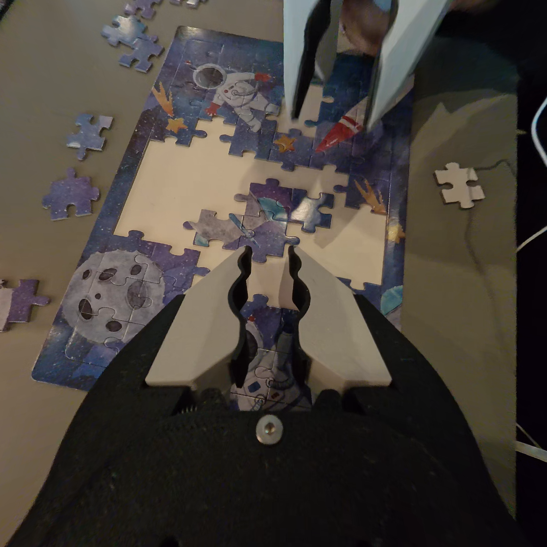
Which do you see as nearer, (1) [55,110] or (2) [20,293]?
(2) [20,293]

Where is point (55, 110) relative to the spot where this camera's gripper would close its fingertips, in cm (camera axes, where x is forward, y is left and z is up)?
(3.0, 17.3, 11.5)

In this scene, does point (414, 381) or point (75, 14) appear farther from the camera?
point (75, 14)

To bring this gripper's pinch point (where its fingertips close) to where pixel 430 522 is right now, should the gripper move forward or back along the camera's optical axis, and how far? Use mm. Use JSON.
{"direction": "back", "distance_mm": 114}

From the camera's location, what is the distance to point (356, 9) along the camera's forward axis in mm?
152

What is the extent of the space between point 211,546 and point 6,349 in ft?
0.603

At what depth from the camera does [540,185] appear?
0.178 meters

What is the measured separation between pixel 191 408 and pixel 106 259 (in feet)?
0.447

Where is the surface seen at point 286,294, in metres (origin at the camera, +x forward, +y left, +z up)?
(0.152, -0.009, -0.014)

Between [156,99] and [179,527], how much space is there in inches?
9.90

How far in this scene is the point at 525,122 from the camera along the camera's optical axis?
199mm

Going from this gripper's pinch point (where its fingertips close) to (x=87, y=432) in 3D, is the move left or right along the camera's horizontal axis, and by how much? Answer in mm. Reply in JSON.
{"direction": "left", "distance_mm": 43}

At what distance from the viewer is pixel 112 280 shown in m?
0.151

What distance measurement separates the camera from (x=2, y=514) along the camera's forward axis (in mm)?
119

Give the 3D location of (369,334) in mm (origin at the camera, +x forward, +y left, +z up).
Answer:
(78, -33, -21)

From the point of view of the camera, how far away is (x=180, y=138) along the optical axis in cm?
17.9

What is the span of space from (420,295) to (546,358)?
0.084 metres

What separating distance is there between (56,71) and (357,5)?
0.789 feet

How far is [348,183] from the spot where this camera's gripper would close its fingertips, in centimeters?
8.1

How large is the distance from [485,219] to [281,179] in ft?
0.503

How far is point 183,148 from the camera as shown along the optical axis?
0.583ft

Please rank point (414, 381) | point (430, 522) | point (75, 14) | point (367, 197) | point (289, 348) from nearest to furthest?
point (430, 522) → point (414, 381) → point (289, 348) → point (367, 197) → point (75, 14)

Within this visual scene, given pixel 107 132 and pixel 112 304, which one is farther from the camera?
pixel 107 132

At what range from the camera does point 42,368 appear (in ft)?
0.449

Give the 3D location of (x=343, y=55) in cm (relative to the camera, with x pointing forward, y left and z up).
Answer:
(20.5, -6.3, 19.4)

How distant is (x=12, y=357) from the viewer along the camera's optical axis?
0.139 m

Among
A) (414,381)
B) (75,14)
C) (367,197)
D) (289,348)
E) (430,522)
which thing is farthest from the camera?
(75,14)
